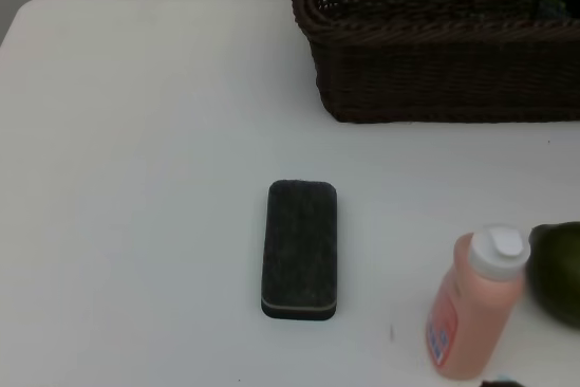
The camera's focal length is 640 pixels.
Let's figure out how wide the eraser is. Measure in inches. Just the number.
1.7

I'd like the distance from the camera to the eraser. Measure in inches. Just the number.
14.9

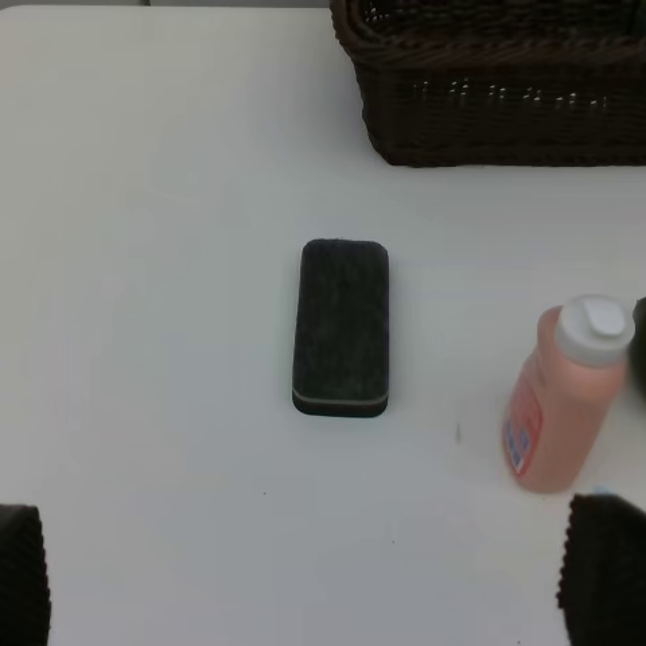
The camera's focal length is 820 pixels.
I'd like the distance from the camera to the eraser. Measure in inches. Just the number.
17.3

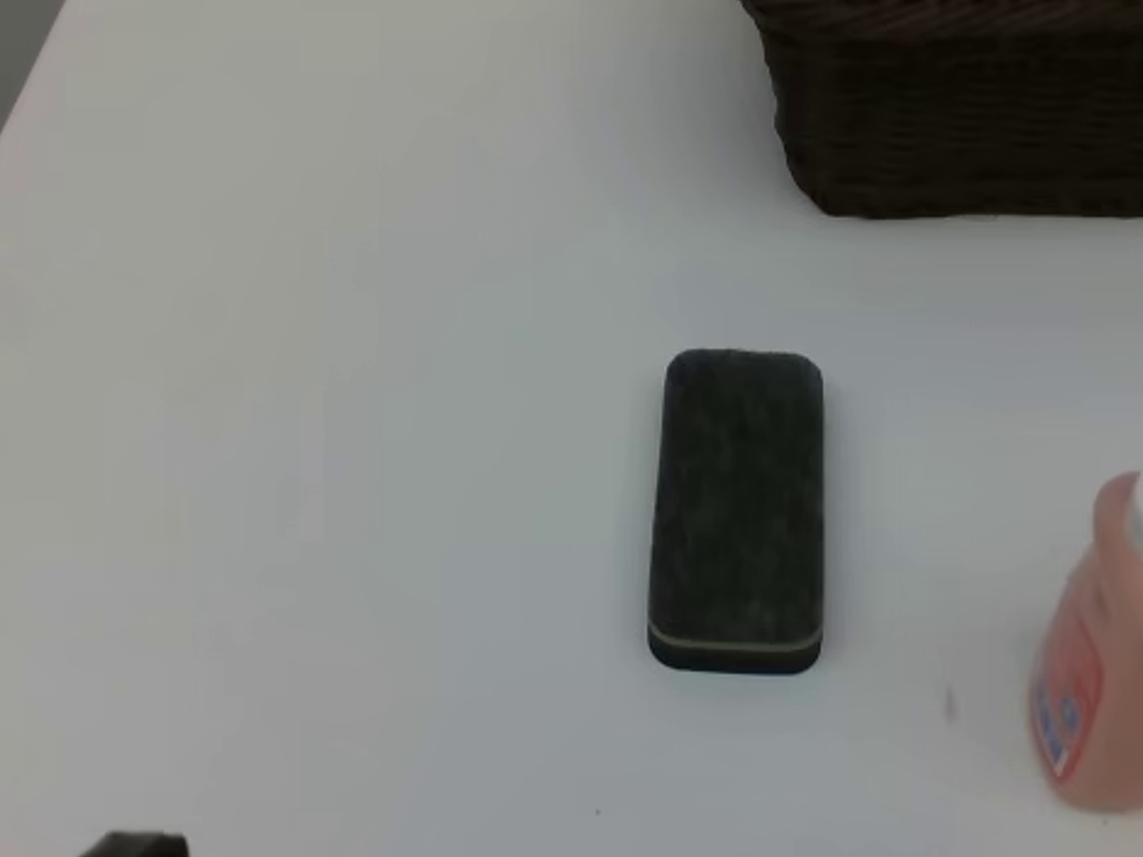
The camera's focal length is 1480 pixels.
I'd like the distance from the camera to the pink bottle. Measure in inches. Just the number.
11.5

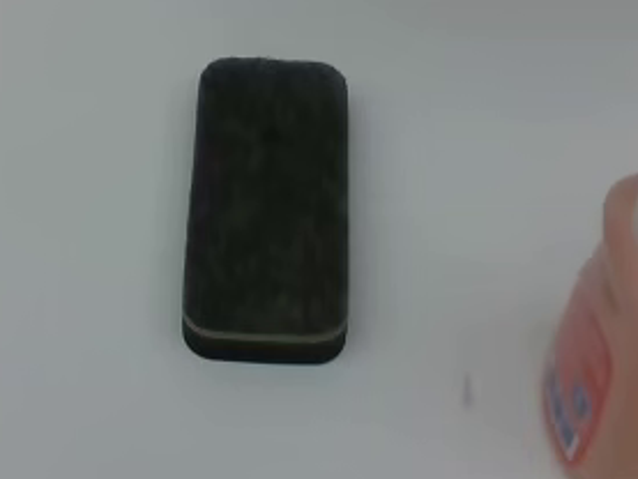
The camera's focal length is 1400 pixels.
I'd like the distance from the camera to the eraser. Measure in inches. Just the number.
14.9

